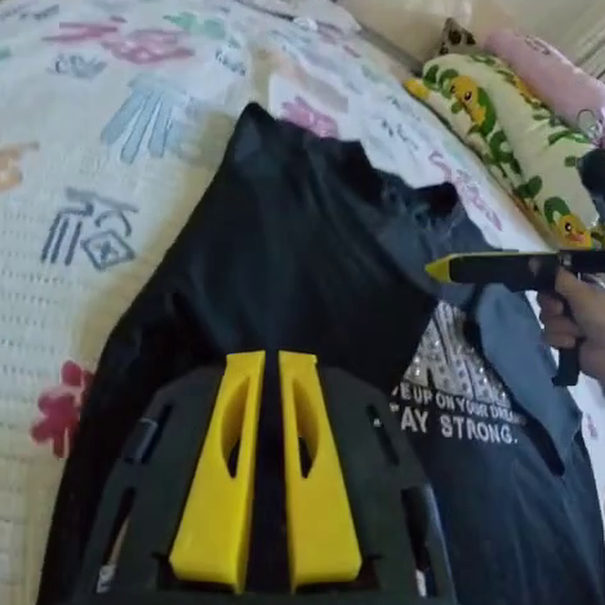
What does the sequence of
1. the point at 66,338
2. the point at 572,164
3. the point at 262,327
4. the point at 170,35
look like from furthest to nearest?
the point at 572,164 > the point at 170,35 > the point at 262,327 > the point at 66,338

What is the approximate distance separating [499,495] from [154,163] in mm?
414

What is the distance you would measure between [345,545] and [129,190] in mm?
271

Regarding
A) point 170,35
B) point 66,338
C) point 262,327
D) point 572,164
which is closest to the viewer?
point 66,338

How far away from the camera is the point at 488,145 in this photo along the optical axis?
3.711ft

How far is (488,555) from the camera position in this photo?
21.9 cm

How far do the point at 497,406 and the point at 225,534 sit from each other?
1.162 feet

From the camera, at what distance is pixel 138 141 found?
28.8 cm

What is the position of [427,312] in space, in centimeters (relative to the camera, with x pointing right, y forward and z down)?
(12.5, 35.1, 0.8)

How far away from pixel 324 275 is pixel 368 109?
1.844ft

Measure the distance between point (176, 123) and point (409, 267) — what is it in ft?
0.93

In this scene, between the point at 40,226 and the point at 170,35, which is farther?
the point at 170,35

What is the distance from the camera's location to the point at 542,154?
3.252 feet

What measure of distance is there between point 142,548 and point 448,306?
1.267 feet

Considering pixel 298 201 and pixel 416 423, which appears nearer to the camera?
pixel 416 423

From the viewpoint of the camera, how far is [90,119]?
0.28 m

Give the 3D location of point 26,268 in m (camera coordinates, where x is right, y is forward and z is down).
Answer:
(-0.162, 0.176, -0.025)

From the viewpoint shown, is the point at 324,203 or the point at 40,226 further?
the point at 324,203

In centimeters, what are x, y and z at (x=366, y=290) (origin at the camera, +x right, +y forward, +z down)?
(5.7, 31.8, -1.1)

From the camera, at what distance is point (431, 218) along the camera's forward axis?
1.557 feet

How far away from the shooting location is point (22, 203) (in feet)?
0.65

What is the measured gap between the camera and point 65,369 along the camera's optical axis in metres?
0.16

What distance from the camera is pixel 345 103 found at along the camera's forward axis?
2.098 ft
